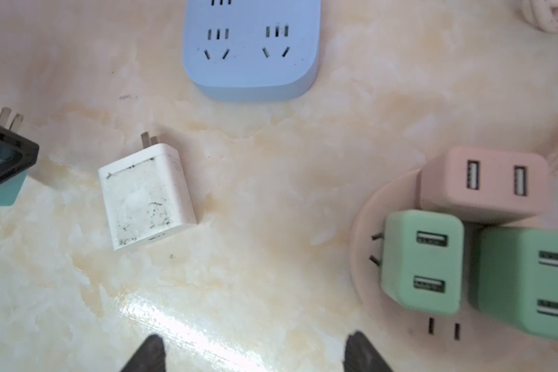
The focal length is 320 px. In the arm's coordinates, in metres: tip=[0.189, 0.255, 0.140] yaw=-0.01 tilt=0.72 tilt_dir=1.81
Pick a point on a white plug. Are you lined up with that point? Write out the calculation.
White plug: at (143, 184)
Spot straight below the gripper: (293, 296)
Offset right in the picture ~ -0.097 m
Offset up in the picture ~ 0.067 m
Picture right, in the arm's axes = (cos(yaw), sin(yaw)) = (cos(-0.01), sin(-0.01)) = (1.000, -0.010)
Picture up, in the arm's axes = (-sin(yaw), cos(yaw)) = (0.010, 1.000)
Move = offset right * picture right + offset up * picture up = -0.097 * (1.000, -0.010) + 0.067 * (0.010, 1.000) = (-0.096, 0.068) m
Goal = tip + move = (0.189, 0.255) + (-0.096, 0.068) = (0.093, 0.323) m
Distance to move = sqrt((-0.096)**2 + 0.068**2) = 0.118 m
Lined up (within 0.02 m)? 0.118 >= 0.02, so no
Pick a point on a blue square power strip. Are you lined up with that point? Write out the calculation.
Blue square power strip: at (252, 16)
Spot straight below the gripper: (293, 296)
Offset right in the picture ~ -0.021 m
Offset up in the picture ~ 0.176 m
Picture right, in the arm's axes = (cos(yaw), sin(yaw)) = (cos(-0.01), sin(-0.01)) = (1.000, -0.010)
Picture up, in the arm's axes = (-sin(yaw), cos(yaw)) = (0.010, 1.000)
Move = offset right * picture right + offset up * picture up = -0.021 * (1.000, -0.010) + 0.176 * (0.010, 1.000) = (-0.019, 0.176) m
Goal = tip + move = (0.189, 0.255) + (-0.019, 0.176) = (0.170, 0.431) m
Distance to move = sqrt((-0.019)**2 + 0.176**2) = 0.177 m
Lined up (within 0.02 m)? 0.177 >= 0.02, so no
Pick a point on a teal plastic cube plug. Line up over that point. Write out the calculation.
Teal plastic cube plug: at (422, 238)
Spot straight below the gripper: (293, 296)
Offset right in the picture ~ 0.066 m
Offset up in the picture ~ 0.033 m
Picture right, in the arm's axes = (cos(yaw), sin(yaw)) = (cos(-0.01), sin(-0.01)) = (1.000, -0.010)
Picture up, in the arm's axes = (-sin(yaw), cos(yaw)) = (0.010, 1.000)
Move = offset right * picture right + offset up * picture up = 0.066 * (1.000, -0.010) + 0.033 * (0.010, 1.000) = (0.066, 0.032) m
Goal = tip + move = (0.189, 0.255) + (0.066, 0.032) = (0.255, 0.287) m
Distance to move = sqrt(0.066**2 + 0.032**2) = 0.073 m
Already lined up (within 0.02 m)? 0.073 >= 0.02, so no
